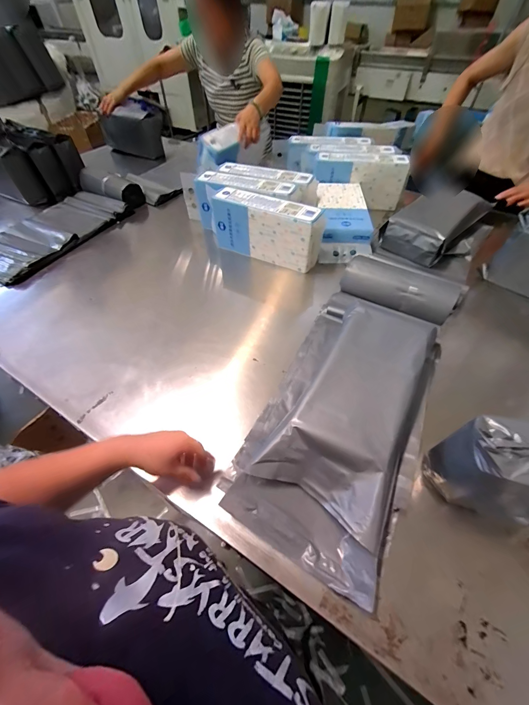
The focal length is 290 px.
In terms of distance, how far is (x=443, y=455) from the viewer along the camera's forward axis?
469 mm

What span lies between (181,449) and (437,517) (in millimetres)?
438

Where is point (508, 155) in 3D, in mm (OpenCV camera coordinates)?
(884, -714, 1036)

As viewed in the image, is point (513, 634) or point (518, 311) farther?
point (518, 311)

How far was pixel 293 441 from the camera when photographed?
461 millimetres

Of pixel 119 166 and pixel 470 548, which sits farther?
pixel 119 166

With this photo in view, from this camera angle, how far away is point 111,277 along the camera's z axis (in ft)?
2.874

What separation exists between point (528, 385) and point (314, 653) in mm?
1131

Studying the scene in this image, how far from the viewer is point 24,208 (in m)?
1.092

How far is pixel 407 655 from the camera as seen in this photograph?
1.242 ft

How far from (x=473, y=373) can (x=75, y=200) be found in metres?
1.484

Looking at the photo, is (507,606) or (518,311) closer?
(507,606)

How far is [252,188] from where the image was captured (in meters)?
0.886

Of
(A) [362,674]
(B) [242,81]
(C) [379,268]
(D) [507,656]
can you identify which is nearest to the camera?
(D) [507,656]

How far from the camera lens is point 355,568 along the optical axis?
409 mm

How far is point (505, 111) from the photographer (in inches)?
40.23

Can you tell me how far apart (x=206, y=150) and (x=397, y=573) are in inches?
48.93

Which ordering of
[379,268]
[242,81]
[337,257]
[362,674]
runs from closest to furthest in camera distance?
[379,268] → [337,257] → [362,674] → [242,81]

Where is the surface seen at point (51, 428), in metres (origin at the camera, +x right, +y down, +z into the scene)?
(-0.547, 0.196, 0.736)

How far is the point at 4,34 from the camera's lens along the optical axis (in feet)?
2.583

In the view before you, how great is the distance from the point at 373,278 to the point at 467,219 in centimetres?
47.1

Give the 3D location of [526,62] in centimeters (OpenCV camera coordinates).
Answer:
(85.6, -95.0, 93.6)

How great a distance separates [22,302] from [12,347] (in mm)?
180
